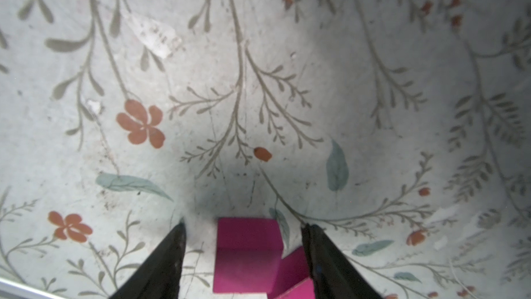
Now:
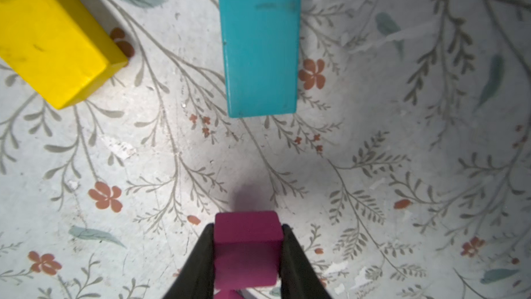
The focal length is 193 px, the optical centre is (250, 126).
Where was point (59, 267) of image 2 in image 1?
[89, 231]
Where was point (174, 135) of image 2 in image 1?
[239, 7]
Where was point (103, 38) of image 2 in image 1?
out of view
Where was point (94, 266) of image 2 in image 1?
[133, 228]
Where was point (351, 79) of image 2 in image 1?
out of view
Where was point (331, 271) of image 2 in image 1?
[434, 220]
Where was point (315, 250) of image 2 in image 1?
[420, 191]
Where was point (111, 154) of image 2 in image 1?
[145, 50]
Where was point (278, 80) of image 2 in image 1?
out of view
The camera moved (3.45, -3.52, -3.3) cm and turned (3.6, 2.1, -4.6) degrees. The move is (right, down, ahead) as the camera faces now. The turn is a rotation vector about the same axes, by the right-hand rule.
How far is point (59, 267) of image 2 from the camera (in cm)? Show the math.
In image 1: (89, 231)
Lens distortion: small, but non-square pixels can throw off triangulation
Depth by eye ≈ 11.7 cm
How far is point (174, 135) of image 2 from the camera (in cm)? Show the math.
In image 1: (239, 7)
Lens distortion: small, but non-square pixels can throw off triangulation
Depth by eye ≈ 9.6 cm
